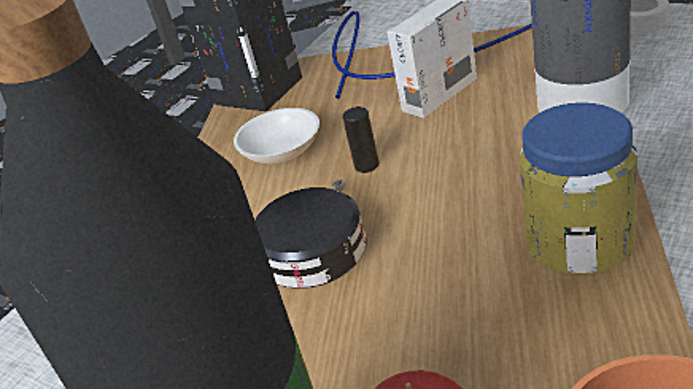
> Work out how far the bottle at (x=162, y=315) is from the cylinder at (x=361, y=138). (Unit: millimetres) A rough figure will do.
approx. 423 millimetres
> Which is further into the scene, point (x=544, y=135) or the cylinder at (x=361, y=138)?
the cylinder at (x=361, y=138)
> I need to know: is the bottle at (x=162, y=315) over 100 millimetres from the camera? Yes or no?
yes
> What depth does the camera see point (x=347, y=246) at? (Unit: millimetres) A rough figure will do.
approx. 553 millimetres
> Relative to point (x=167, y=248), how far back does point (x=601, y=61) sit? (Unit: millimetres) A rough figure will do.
approx. 390 millimetres
